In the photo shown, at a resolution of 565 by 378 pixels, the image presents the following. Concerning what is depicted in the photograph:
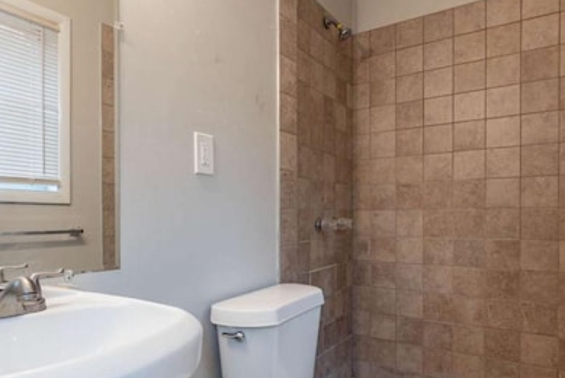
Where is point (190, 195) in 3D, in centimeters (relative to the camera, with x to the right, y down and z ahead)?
(-27, 2, 115)

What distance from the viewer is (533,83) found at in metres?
1.98

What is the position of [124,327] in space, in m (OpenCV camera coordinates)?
(-0.29, 0.25, 0.69)

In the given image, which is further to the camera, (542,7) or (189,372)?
(542,7)

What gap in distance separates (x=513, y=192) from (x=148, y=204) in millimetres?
1751

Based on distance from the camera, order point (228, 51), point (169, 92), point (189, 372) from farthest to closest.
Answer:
1. point (228, 51)
2. point (169, 92)
3. point (189, 372)

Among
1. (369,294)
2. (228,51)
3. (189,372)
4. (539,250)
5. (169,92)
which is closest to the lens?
(189,372)

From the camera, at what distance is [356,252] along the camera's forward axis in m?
2.36

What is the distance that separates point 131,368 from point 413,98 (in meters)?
2.15

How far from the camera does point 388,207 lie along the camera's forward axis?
2.29 meters

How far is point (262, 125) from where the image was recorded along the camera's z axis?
147cm

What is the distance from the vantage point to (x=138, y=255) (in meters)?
0.98

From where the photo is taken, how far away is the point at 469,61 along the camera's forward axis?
2131 millimetres

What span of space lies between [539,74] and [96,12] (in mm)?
1939

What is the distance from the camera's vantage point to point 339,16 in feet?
7.59

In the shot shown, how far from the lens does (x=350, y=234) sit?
91.9 inches

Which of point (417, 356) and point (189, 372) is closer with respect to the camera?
point (189, 372)

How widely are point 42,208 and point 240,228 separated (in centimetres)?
62

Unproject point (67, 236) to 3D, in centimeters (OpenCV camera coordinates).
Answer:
(-49, 11, 87)

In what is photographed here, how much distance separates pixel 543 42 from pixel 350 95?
0.94 m

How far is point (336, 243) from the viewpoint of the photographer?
215 centimetres

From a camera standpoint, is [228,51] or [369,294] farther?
[369,294]

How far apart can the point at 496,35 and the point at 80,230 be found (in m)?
2.11
